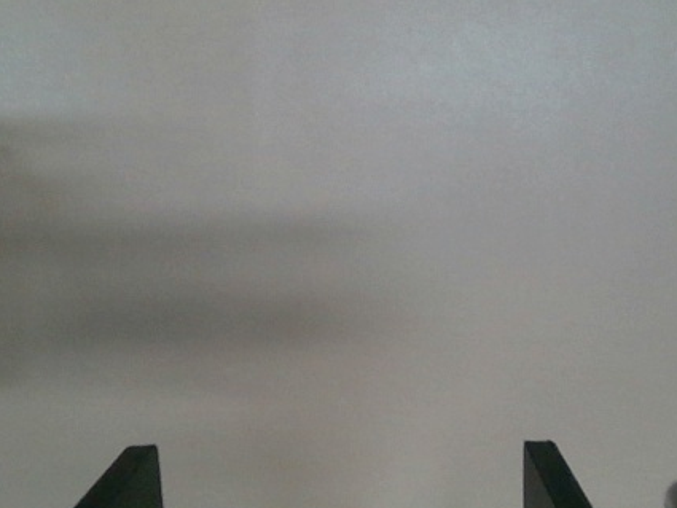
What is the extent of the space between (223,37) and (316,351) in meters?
0.327

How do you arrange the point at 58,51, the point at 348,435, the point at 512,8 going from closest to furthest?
1. the point at 512,8
2. the point at 58,51
3. the point at 348,435

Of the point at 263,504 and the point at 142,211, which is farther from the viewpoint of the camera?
the point at 263,504

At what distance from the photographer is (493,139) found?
1.954 ft

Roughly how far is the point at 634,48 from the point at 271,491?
0.593m

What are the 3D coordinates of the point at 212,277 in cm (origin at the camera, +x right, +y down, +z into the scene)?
(-12.8, 2.4, 64.4)

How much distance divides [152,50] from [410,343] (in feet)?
1.276

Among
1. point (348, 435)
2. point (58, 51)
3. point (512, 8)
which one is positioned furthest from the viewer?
point (348, 435)

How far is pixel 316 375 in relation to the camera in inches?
25.86

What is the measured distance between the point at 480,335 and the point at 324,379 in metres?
0.170

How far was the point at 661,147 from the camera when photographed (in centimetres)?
58.5

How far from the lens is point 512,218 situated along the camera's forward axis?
610 millimetres

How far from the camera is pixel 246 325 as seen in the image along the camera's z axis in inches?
25.64

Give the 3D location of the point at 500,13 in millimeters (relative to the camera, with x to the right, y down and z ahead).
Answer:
(156, -231, 572)

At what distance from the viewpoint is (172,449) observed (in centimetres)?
68.4

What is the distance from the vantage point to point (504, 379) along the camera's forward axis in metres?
0.644

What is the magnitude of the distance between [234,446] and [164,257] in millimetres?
217

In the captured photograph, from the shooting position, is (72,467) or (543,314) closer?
(543,314)

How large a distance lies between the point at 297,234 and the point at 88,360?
0.855 ft

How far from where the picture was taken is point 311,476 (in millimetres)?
680

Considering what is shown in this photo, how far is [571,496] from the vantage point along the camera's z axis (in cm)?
12.0

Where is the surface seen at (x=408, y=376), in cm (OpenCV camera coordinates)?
(7.4, 12.8, 65.0)
